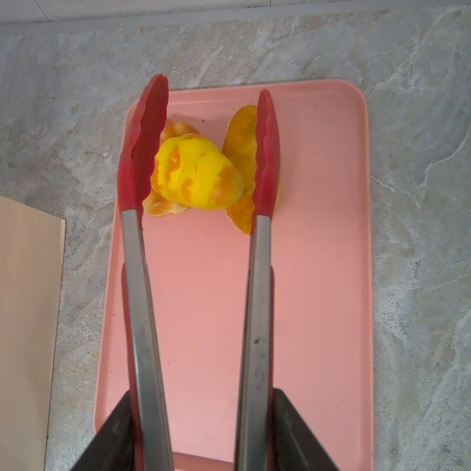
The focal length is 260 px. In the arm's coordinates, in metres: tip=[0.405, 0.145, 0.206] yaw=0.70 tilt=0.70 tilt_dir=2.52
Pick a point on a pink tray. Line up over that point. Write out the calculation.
Pink tray: pixel (196, 247)
Spot straight below the gripper: (235, 345)
Gap right in the picture ≈ -0.039 m
Gap up in the picture ≈ 0.096 m
Picture right, in the arm's axes = (cos(yaw), sin(yaw)) = (cos(0.70), sin(0.70)) = (0.765, 0.644)
Picture up, in the arm's axes = (-sin(yaw), cos(yaw)) = (-0.644, 0.765)
Move = gap right * picture right + gap up * picture up = -0.039 * (0.765, 0.644) + 0.096 * (-0.644, 0.765) = (-0.092, 0.048) m
Target = tip + move = (0.405, 0.145) + (-0.092, 0.048) = (0.313, 0.193) m
Distance to move = sqrt((-0.092)^2 + 0.048^2) = 0.104 m
Lined up before the move (within 0.02 m)? 0.104 >= 0.02, so no
